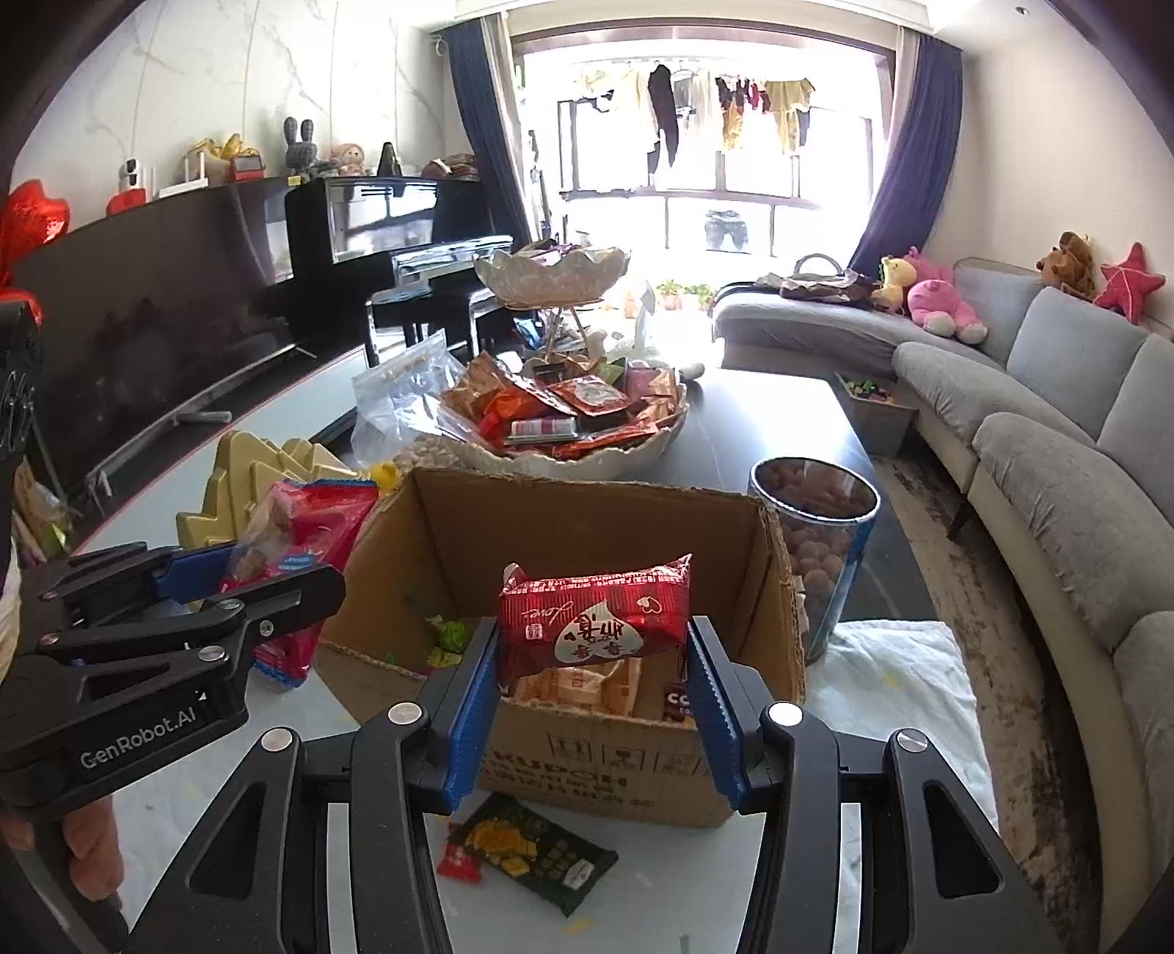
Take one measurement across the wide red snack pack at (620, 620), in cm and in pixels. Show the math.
Real size ≈ 4.8 cm
Opposite edges: (498, 628), (690, 616)
Apparent size = √((690 − 498)² + (628 − 616)²) = 192 px
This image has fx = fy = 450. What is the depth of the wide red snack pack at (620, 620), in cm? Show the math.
Distance from the camera = focal length × real size ÷ apparent size = 450 × 4.8 ÷ 192 = 11.2 cm
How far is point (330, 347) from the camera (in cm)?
144.6
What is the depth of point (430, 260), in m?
1.509
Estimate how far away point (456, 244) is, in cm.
166.5
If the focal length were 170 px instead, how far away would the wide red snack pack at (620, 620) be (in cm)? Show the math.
Distance from the camera = focal length × real size ÷ apparent size = 170 × 4.8 ÷ 192 = 4.2 cm
